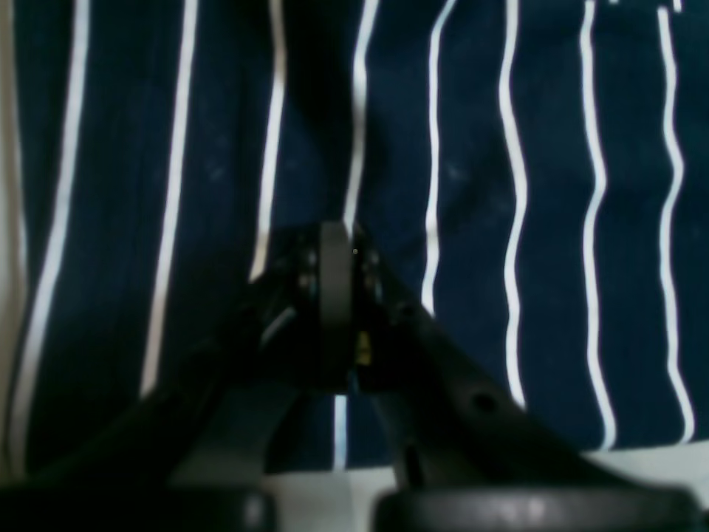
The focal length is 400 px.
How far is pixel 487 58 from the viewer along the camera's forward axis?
5.18 inches

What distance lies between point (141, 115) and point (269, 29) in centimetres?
4.3

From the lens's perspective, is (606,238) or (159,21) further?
(606,238)

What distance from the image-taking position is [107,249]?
0.103 metres

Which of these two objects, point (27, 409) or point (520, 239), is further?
point (520, 239)

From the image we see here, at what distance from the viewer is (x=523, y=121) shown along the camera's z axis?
0.446 ft

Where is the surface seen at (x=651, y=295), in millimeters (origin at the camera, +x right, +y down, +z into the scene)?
(104, 11, 146)

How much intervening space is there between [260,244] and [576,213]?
0.106 m

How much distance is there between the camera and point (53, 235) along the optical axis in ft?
0.321

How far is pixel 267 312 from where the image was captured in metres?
0.083

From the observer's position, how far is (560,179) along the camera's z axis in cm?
13.8

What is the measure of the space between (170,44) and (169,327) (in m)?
0.077

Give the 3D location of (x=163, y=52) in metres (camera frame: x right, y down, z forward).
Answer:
(-0.051, -0.057, 0.105)

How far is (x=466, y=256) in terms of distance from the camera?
0.440 ft

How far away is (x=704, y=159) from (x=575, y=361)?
0.085m

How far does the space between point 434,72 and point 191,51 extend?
0.072 meters

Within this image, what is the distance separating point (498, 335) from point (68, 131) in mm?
140

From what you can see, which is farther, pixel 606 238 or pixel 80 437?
pixel 606 238

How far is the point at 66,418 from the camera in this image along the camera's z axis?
99 mm

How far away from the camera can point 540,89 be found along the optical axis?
137 millimetres

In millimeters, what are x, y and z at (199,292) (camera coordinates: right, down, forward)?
(-44, 8, 111)
